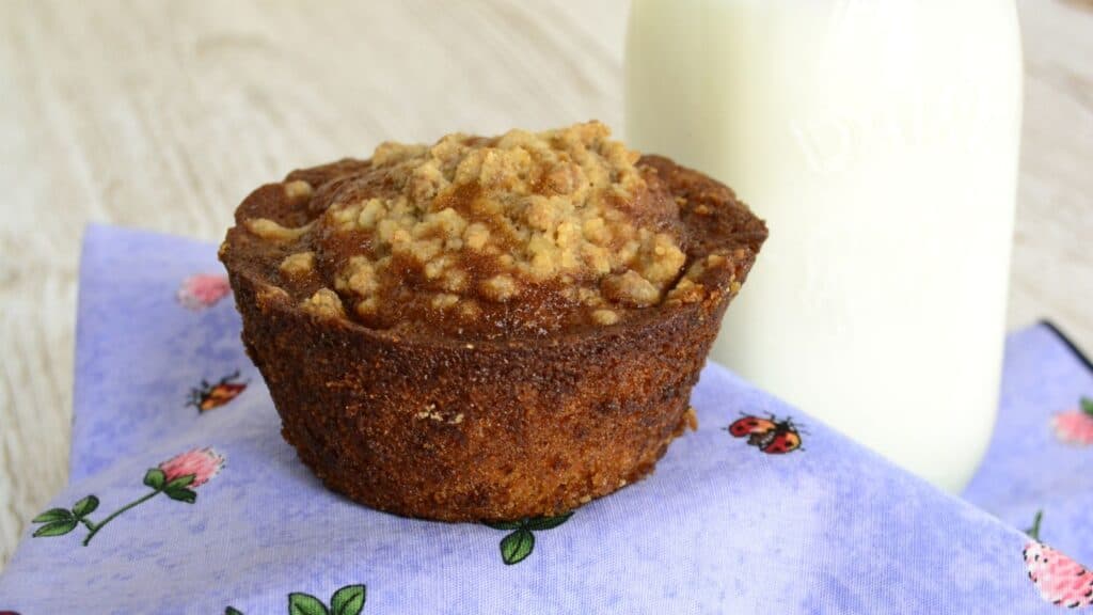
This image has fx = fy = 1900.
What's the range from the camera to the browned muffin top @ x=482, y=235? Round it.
28 cm
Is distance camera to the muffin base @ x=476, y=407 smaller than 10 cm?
No
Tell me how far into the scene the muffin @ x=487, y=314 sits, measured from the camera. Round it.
27 cm
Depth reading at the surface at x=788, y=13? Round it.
32 cm
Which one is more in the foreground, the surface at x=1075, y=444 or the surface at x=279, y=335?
The surface at x=279, y=335
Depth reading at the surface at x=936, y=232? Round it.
34 cm
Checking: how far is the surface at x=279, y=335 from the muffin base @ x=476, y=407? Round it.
3 cm
